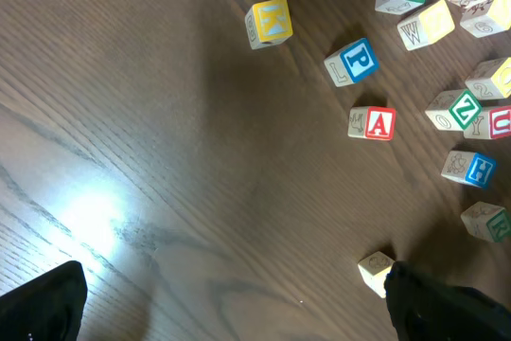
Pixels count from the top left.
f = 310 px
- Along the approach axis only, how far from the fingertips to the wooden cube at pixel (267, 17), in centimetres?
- 21.1 centimetres
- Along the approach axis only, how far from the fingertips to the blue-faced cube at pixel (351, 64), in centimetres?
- 21.4 centimetres
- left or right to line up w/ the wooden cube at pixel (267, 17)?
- right
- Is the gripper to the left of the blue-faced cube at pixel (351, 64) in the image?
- yes
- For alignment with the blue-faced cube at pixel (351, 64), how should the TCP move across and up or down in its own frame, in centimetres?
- right: 10.5 centimetres, then up: 3.7 centimetres
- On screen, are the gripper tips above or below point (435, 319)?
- above
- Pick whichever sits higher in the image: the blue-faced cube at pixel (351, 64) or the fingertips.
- the blue-faced cube at pixel (351, 64)
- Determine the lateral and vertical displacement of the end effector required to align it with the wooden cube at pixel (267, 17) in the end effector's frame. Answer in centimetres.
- right: 2.8 centimetres, then up: 7.5 centimetres
